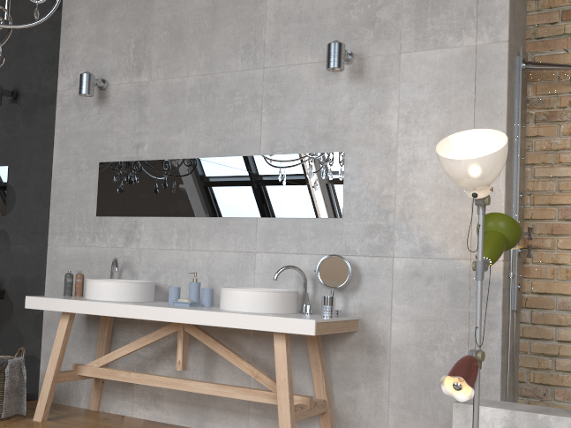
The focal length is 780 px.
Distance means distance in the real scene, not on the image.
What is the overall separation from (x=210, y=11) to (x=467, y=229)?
2.17 meters

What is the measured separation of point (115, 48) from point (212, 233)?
5.09 ft

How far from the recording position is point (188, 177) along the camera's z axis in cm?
499

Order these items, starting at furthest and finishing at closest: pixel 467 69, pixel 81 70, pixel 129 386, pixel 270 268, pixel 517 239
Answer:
pixel 81 70 > pixel 129 386 > pixel 270 268 > pixel 467 69 > pixel 517 239

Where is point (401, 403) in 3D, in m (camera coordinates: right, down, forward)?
(0.62, 1.01, 4.23)

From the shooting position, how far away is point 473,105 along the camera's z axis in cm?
419

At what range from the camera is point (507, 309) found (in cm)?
340

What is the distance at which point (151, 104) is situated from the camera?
204 inches

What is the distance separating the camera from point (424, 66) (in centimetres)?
433

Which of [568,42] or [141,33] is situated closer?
[568,42]

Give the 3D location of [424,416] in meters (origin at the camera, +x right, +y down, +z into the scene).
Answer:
(0.73, 1.06, 4.17)

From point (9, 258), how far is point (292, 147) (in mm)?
2116

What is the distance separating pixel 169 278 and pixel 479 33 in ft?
8.15

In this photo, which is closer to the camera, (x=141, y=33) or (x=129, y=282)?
(x=129, y=282)

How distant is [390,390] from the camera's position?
4.26 m

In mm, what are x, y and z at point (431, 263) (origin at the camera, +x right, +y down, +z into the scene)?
(768, 262, 4220)

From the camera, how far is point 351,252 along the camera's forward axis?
4432mm

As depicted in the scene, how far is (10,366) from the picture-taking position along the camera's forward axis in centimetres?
466

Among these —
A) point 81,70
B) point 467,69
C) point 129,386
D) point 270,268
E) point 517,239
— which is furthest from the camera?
point 81,70

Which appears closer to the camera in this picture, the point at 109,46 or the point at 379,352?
the point at 379,352

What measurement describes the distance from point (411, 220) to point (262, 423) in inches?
58.3

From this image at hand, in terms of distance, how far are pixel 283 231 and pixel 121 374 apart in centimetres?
135

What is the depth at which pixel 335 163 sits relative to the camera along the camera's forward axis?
4.52 meters
